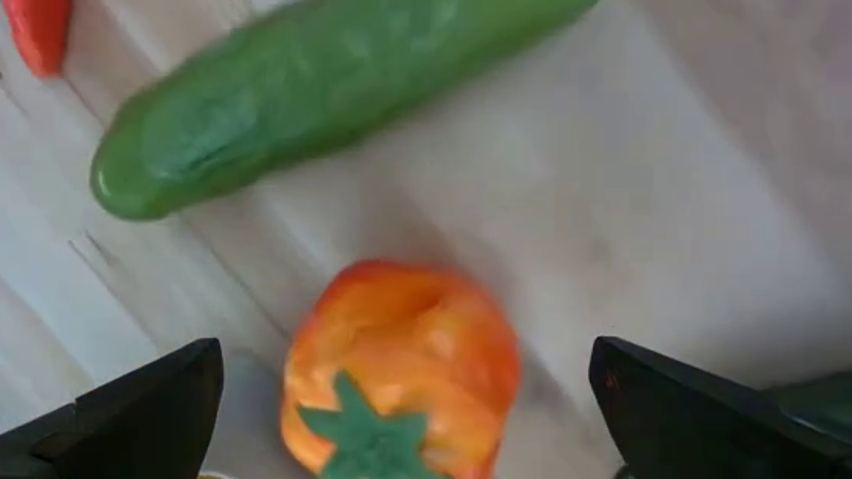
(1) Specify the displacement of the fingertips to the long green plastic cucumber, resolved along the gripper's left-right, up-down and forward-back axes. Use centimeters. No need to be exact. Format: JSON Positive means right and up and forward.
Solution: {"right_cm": -2, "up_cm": 6, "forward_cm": 5}
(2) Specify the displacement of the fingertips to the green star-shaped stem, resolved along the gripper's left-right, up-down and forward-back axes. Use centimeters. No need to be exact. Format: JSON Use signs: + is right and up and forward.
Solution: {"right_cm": 0, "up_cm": -4, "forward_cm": 2}
